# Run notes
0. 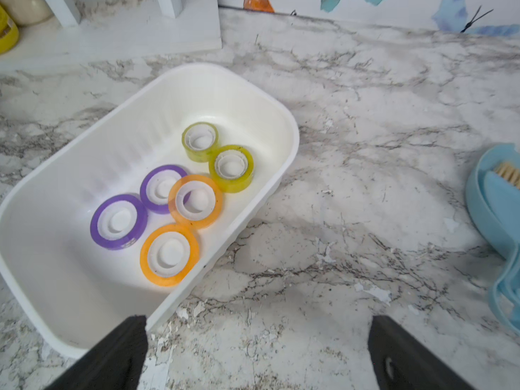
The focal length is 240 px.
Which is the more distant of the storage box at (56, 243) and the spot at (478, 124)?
The spot at (478, 124)
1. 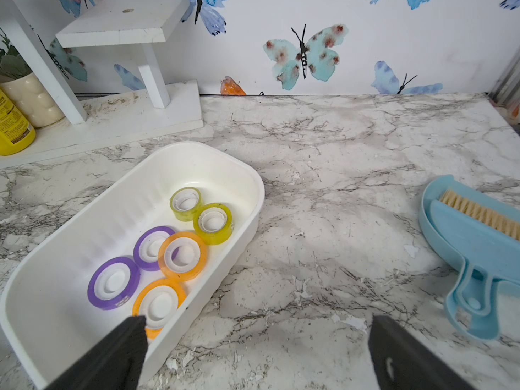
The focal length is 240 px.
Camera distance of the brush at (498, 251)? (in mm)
253 mm
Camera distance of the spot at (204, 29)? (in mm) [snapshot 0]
350 mm
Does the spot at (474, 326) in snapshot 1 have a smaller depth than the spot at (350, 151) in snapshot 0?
Yes
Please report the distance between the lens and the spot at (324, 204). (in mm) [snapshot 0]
255 mm
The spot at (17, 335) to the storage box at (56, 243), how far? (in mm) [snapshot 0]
79 mm
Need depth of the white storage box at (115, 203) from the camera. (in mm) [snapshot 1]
274 mm
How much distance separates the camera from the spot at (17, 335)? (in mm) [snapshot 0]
200 mm
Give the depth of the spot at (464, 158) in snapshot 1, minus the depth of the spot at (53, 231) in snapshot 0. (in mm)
151 mm
